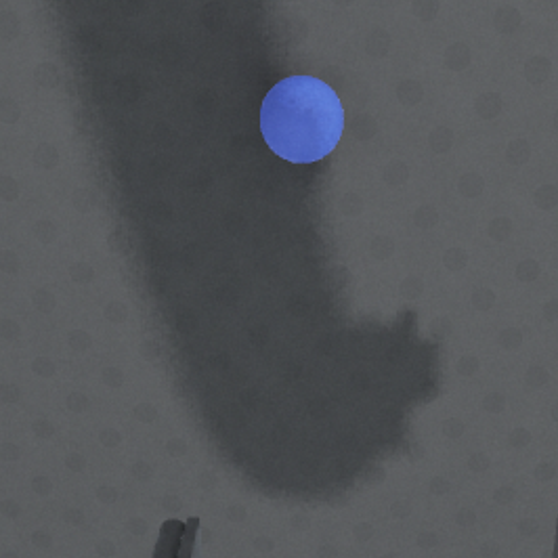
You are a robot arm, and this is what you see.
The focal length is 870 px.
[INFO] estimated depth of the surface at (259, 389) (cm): 49.3
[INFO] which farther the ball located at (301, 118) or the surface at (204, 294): surface at (204, 294)
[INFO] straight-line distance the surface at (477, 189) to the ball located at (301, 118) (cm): 10.4
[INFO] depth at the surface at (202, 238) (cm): 47.0
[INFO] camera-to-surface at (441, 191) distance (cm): 45.2
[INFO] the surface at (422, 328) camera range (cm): 47.4
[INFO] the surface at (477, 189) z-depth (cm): 45.0
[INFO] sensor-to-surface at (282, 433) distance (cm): 50.1
